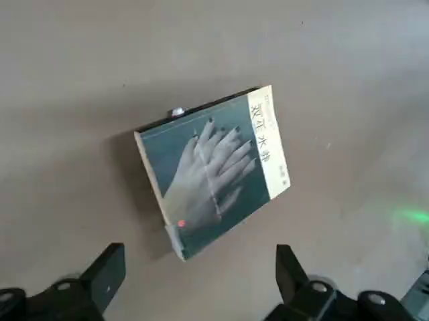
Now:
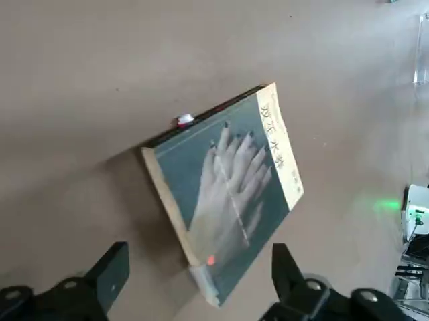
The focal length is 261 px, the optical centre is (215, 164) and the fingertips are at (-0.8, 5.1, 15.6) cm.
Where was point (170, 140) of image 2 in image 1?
[157, 128]
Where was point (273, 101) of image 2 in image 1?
[267, 102]
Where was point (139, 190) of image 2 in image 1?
[134, 164]
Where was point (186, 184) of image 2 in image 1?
[166, 162]
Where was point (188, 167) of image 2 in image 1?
[170, 149]
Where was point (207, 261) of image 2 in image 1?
[178, 223]
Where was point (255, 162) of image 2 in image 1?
[237, 153]
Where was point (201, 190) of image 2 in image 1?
[179, 168]
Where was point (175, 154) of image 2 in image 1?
[159, 139]
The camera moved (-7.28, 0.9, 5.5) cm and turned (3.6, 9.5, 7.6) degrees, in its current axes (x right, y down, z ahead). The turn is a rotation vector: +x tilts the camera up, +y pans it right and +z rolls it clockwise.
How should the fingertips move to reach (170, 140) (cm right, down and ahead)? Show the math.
In image 1: (157, 128)
Lens distortion: small
With the camera's turn undone = (157, 128) rotated by (-3.6, -9.5, -7.6) degrees = (107, 154)
Parallax in x = 107 - 170 = -63 px
Pixels from centre = 107 - 215 = -108 px
Depth = (focal length · move right - pixels from centre · move ahead) / parallax = (261 · (-7.28) - (-108) · 5.5) / (-63) = (-1900.08 - (-594)) / (-63) = -1306.08 / (-63) = 20.7 cm
Right of the camera = (x - centre x) · depth / focal length = (170 - 215) · 20.7 / 261 = -3.6 cm
Down from the camera = (y - centre y) · depth / focal length = (140 - 164) · 20.7 / 261 = -1.9 cm
From the fingertips = (right, down, depth) - fingertips = (-3.6, -1.9, 20.7) - (-0.8, 5.1, 15.6) = (-2.8, -7.0, 5.1) cm
If I closed now, would that point be between the fingertips? no
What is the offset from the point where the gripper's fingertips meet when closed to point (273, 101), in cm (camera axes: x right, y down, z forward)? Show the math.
In image 1: (267, 102)
Lens distortion: small
With the camera's turn undone = (267, 102) rotated by (-3.6, -9.5, -7.6) degrees = (215, 117)
Parallax in x = 215 - 273 = -58 px
Pixels from centre = 215 - 215 = 0 px
Depth = (focal length · move right - pixels from centre · move ahead) / parallax = (261 · (-7.28) - 0 · 5.5) / (-58) = (-1900.08 - 0) / (-58) = -1900.08 / (-58) = 32.8 cm
Right of the camera = (x - centre x) · depth / focal length = (273 - 215) · 32.8 / 261 = 7.3 cm
Down from the camera = (y - centre y) · depth / focal length = (101 - 164) · 32.8 / 261 = -7.9 cm
From the fingertips = (right, down, depth) - fingertips = (7.3, -7.9, 32.8) - (-0.8, 5.1, 15.6) = (8.1, -13.0, 17.2) cm
If I closed now, would that point be between the fingertips? no
